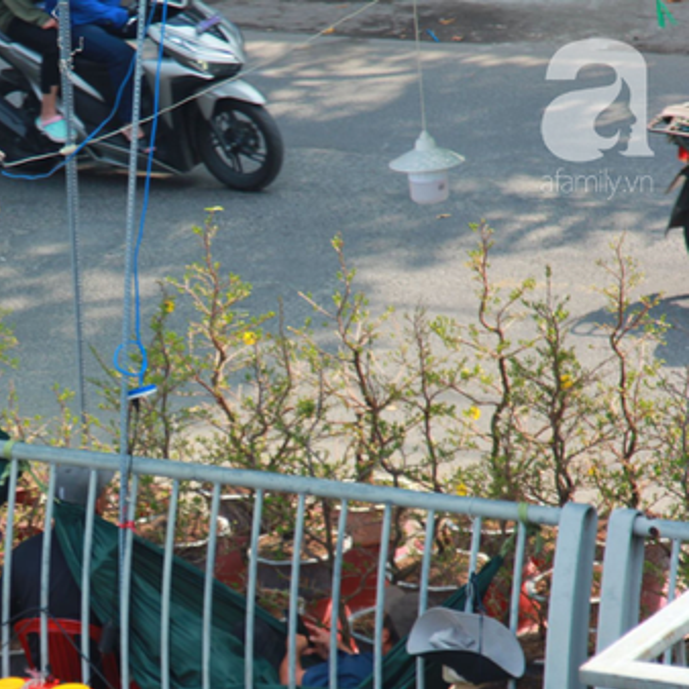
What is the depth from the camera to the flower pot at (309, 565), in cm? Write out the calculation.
Edges: (261, 550), (348, 549)
Real size across the view: about 31.7 cm
Apparent size = sqrt((348 - 261)^2 + (550 - 549)^2) = 87 px
Focal length: about 3030 px
Depth = focal length * real size / apparent size = 3030 * 31.7 / 87 = 1104.0 cm
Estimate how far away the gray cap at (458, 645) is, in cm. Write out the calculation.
Edges: (416, 620), (523, 674)
Real size across the view: about 31.7 cm
Apparent size = sqrt((523 - 416)^2 + (674 - 620)^2) = 120 px
Depth = focal length * real size / apparent size = 3030 * 31.7 / 120 = 800.4 cm
